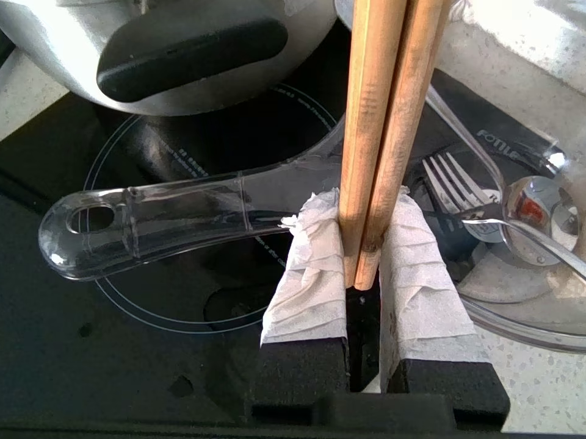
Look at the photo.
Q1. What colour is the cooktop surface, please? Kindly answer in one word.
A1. Black

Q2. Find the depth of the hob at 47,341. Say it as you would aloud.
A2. Two hundred forty-nine millimetres

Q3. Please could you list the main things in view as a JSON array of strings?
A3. ["wooden sticks", "gripper fingers", "cooktop", "metal pot", "transparent handle", "fork", "spoon", "countertop"]

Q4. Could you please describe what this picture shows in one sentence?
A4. A gripper with fingers wrapped in whitish tape holds a pair of wooden sticks above a black cooktop, with a clear-handled utensil, a metal pot, a fork and other cutlery around it.

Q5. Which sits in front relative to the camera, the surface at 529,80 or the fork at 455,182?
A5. The fork at 455,182

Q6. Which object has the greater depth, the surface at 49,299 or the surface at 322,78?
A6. The surface at 322,78

